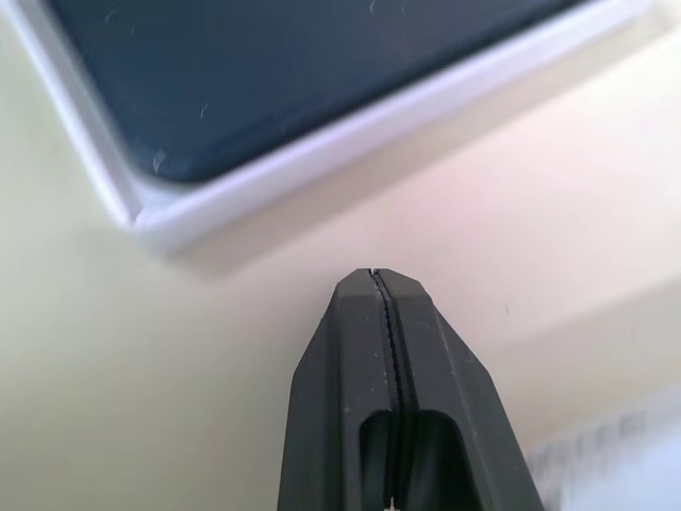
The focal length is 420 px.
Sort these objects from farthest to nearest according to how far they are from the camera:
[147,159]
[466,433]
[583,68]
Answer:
[583,68], [147,159], [466,433]

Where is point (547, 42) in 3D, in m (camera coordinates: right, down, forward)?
(0.058, -0.059, 0.114)

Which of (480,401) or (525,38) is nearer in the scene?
(480,401)

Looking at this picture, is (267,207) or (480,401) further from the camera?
(267,207)

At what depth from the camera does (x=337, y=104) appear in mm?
96

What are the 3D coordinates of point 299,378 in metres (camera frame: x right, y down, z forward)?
(-0.006, 0.020, 0.067)

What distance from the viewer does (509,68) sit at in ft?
0.370

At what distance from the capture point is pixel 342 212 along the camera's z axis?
0.345 feet

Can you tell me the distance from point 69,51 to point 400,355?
0.096 m

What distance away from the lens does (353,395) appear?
60mm

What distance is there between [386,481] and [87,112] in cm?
9.8

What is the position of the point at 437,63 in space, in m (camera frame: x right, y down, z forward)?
(0.025, -0.047, 0.102)

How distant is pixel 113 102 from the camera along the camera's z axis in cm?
8.9

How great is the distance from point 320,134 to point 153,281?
0.168 ft

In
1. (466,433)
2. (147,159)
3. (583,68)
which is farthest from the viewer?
(583,68)

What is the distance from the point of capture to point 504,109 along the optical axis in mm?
117

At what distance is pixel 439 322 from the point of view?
0.240 ft

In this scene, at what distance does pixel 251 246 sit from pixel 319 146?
0.029 meters

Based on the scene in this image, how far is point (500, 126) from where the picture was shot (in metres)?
0.116

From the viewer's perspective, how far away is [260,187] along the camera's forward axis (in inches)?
3.81

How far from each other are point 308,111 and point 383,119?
0.065 ft

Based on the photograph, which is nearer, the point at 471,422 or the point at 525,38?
the point at 471,422

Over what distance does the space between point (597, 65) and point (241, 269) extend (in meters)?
0.120
